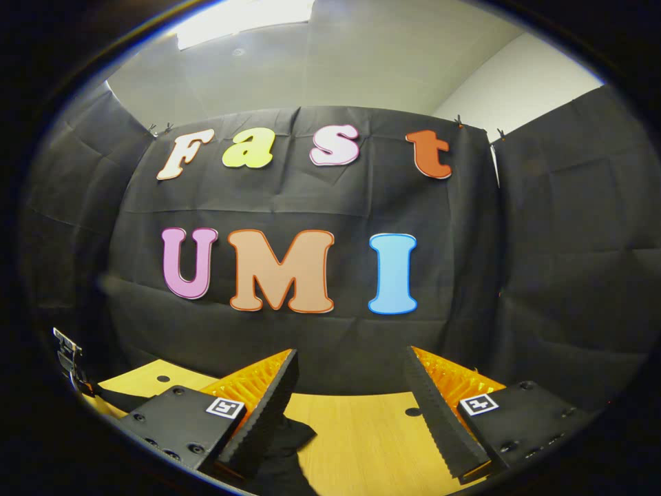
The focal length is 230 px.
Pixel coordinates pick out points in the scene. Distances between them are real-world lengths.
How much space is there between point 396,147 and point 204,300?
968 millimetres

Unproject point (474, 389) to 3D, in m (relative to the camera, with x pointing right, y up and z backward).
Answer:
(0.065, -0.071, -0.068)

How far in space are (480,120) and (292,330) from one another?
73.84 inches

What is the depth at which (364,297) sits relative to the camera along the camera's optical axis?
67.9 cm

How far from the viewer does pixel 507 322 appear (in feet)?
2.081

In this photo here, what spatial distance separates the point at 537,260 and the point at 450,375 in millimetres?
826

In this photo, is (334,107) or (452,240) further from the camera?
(334,107)

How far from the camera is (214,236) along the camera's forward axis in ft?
2.406

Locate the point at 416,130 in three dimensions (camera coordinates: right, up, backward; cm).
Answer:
(35.9, 59.4, -82.3)

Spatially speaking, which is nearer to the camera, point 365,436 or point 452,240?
point 365,436

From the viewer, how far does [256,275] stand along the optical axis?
697 millimetres

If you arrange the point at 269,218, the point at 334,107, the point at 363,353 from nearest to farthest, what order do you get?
the point at 363,353
the point at 269,218
the point at 334,107

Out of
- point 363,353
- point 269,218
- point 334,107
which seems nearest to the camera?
point 363,353

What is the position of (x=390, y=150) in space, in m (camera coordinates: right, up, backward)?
(0.224, 0.438, -0.795)

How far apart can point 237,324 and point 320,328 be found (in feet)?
0.920

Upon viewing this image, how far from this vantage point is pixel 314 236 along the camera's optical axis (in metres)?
0.721

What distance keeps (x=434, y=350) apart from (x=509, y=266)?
48.1cm

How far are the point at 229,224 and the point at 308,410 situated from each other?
73.7cm

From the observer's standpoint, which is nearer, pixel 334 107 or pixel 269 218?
pixel 269 218

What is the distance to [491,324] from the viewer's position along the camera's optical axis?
668mm

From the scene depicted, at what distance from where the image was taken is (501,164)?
774 mm

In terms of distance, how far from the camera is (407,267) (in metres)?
0.699

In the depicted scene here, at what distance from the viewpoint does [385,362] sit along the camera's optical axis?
2.066 ft
